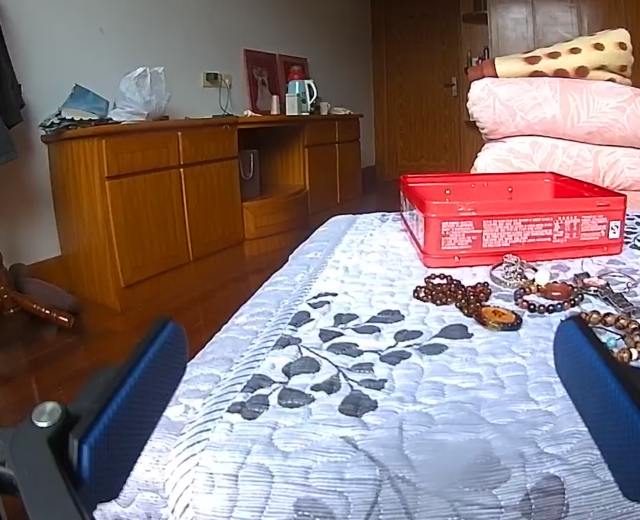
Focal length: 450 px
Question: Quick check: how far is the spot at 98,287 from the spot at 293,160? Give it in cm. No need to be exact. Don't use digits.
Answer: One hundred forty-two centimetres.

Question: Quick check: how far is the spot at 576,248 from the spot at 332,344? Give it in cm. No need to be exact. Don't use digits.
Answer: Thirty-one centimetres.

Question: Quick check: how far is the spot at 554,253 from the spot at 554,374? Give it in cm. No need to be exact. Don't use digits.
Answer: Twenty-four centimetres.

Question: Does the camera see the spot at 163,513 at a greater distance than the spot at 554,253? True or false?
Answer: False.

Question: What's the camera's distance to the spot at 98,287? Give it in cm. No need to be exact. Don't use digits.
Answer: One hundred sixty-eight centimetres.

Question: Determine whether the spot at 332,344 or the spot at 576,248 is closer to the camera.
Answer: The spot at 332,344.

